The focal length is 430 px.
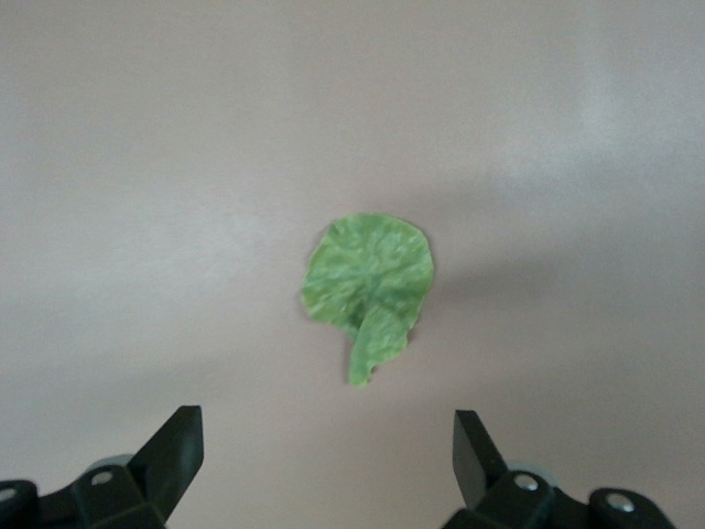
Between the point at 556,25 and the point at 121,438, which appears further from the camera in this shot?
the point at 121,438

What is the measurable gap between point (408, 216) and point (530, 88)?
14.8cm

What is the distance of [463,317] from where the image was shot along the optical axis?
377mm

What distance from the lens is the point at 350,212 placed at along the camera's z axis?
365 millimetres

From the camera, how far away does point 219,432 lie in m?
0.383

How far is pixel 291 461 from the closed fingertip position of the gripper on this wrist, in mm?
254

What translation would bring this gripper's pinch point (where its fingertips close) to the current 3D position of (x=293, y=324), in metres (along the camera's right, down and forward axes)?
(-0.044, -0.014, 0.210)

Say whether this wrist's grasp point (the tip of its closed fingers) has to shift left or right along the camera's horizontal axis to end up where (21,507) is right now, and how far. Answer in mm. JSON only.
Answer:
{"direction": "left", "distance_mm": 65}

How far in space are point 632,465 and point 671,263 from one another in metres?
0.190

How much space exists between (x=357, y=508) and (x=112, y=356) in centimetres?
26.1

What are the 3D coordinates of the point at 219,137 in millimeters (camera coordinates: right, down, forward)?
(-114, -111, 357)

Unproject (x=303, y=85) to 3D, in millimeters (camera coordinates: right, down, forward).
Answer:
(-44, -153, 354)

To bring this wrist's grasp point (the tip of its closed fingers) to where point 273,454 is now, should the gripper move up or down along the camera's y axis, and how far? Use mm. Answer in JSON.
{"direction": "down", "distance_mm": 106}

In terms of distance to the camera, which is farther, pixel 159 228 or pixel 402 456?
pixel 402 456

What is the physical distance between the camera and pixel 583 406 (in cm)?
38.7

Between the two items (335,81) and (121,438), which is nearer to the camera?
(335,81)

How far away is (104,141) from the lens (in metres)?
0.355

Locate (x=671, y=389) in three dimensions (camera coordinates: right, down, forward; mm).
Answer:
(289, 110, 387)

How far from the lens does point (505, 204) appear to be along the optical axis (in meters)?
0.367

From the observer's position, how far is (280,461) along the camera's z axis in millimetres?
387

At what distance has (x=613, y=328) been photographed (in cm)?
38.0

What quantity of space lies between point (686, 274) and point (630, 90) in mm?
169

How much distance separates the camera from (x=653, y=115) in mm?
362

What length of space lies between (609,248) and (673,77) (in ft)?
0.498

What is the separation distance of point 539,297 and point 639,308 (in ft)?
0.303
